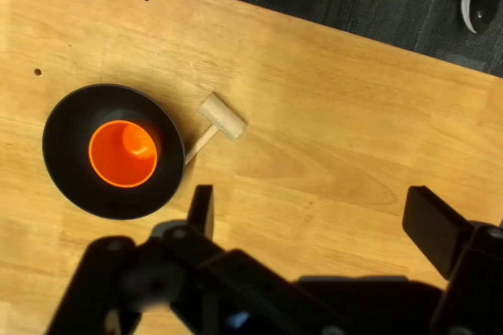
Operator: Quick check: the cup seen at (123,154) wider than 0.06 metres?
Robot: yes
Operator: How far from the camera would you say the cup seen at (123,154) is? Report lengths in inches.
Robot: 19.1
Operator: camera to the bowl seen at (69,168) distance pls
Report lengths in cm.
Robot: 48.2
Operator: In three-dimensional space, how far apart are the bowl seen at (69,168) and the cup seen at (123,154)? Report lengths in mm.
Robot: 73
